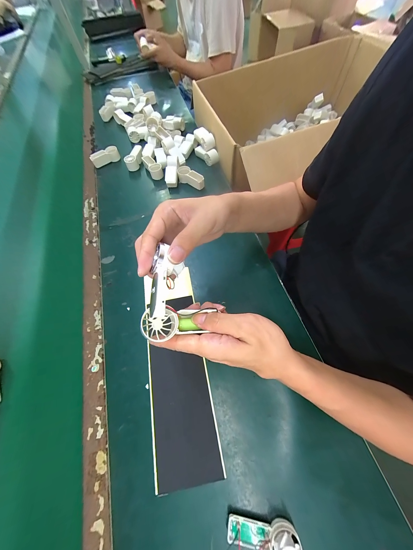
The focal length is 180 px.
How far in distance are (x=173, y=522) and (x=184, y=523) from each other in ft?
0.06

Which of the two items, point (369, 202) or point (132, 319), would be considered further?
point (132, 319)

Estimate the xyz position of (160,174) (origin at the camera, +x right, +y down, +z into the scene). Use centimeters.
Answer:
(-14.8, -32.0, 58.5)

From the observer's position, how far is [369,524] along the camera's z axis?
258mm

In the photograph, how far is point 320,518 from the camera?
266 mm

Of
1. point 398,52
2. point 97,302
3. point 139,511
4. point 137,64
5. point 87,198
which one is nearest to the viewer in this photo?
point 398,52

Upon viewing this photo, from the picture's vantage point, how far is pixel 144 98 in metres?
0.80

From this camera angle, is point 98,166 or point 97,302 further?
point 98,166

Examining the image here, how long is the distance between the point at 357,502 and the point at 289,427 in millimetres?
119

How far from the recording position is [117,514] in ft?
0.88

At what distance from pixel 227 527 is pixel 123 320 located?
0.35m

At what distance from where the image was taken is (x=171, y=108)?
2.569 ft

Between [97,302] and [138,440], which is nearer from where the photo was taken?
[138,440]

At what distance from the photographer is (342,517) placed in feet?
0.87

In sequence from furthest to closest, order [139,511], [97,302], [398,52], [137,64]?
[137,64]
[97,302]
[139,511]
[398,52]

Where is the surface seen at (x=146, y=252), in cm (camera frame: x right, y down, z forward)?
(-6.9, -2.6, 21.2)

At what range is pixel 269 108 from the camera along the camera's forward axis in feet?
2.81

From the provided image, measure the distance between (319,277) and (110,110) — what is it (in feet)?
3.43

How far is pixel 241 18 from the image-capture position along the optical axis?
80.4cm

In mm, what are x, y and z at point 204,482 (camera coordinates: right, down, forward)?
(-3, 317, 280)

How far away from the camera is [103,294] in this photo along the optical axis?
42.0cm

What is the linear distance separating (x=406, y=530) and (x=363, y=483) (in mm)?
59

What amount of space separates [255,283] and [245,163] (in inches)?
12.75
